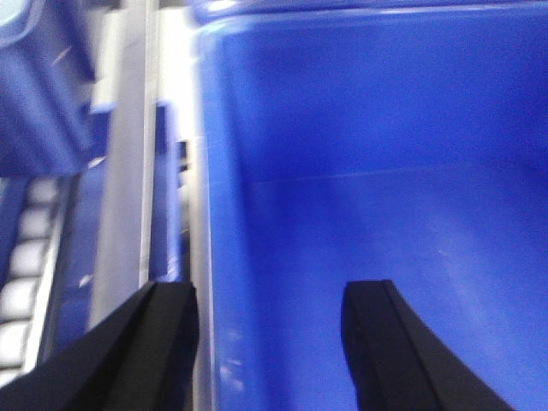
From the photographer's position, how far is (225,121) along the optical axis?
253 millimetres

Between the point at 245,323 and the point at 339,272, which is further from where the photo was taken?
the point at 339,272

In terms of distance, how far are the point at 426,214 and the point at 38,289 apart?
34.3 centimetres

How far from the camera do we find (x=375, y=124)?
14.79 inches

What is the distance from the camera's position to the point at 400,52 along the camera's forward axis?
0.315 metres

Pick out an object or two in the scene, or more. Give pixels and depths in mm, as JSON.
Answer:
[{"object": "steel strip", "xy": [124, 171], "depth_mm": 395}]

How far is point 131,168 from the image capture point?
39.6cm

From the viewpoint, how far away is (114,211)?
0.376m

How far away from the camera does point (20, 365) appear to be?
30.8cm

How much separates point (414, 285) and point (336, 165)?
13.1 cm

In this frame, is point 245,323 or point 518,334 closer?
point 245,323

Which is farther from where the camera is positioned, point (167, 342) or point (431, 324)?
point (431, 324)

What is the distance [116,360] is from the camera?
3.21 inches

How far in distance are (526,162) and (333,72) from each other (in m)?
0.249

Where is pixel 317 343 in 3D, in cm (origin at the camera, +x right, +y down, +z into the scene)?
(4.1, 11.9, 32.2)

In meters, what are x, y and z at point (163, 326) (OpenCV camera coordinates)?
(-0.022, 0.031, 0.094)

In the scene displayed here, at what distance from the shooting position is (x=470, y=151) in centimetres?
42.4

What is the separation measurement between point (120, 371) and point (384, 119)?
333 millimetres
